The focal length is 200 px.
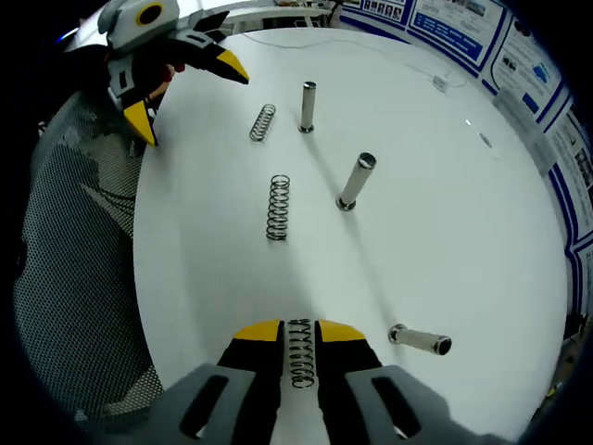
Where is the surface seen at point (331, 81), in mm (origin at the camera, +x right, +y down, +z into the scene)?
(48, -230, 238)

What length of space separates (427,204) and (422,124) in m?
0.146

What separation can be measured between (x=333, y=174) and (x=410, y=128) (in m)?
0.150

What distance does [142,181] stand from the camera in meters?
0.163

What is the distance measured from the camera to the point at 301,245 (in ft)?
0.482

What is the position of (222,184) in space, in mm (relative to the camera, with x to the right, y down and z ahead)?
(-69, -40, 163)

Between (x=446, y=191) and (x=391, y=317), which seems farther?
(x=446, y=191)

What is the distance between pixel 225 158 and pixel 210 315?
0.465 feet

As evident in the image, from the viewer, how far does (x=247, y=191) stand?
16.1cm

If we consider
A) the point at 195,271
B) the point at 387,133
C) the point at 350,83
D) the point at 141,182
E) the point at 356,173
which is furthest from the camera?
the point at 350,83

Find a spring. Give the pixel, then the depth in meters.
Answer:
(300, 360), 0.117 meters

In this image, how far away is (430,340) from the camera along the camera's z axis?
0.270ft

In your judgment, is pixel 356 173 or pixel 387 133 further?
pixel 387 133

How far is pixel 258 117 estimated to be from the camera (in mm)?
189

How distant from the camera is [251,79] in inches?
9.23

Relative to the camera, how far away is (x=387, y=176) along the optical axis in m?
0.174

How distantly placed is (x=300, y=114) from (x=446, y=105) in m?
0.335

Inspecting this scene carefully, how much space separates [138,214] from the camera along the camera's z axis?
0.149m
